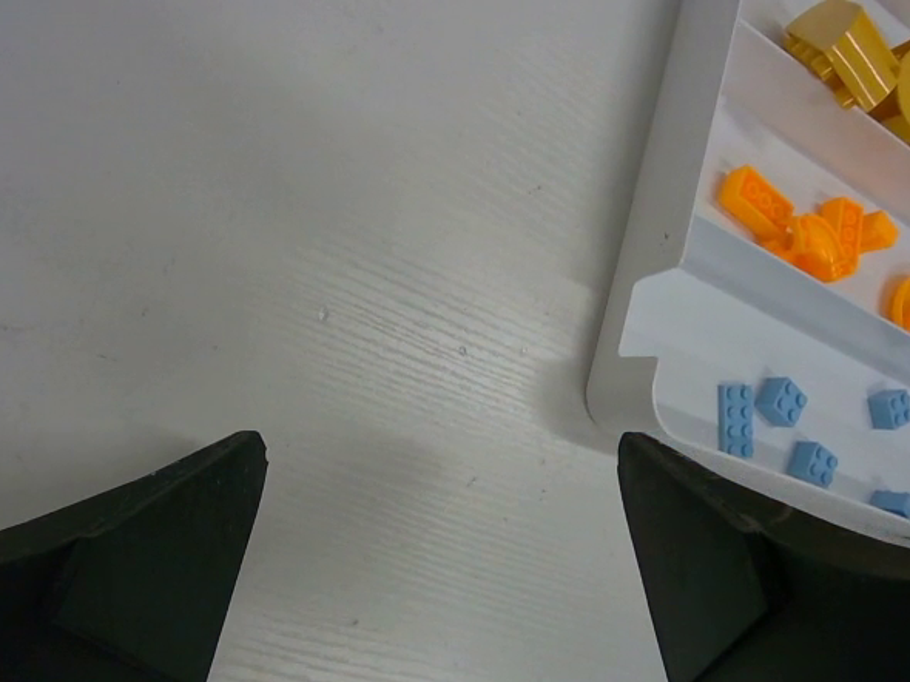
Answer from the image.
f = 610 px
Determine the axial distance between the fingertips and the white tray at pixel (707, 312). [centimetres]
about 9.9 centimetres
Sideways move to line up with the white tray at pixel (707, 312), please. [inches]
right 4.1 inches
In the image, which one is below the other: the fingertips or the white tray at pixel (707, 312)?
the fingertips
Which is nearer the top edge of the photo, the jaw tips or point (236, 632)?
the jaw tips
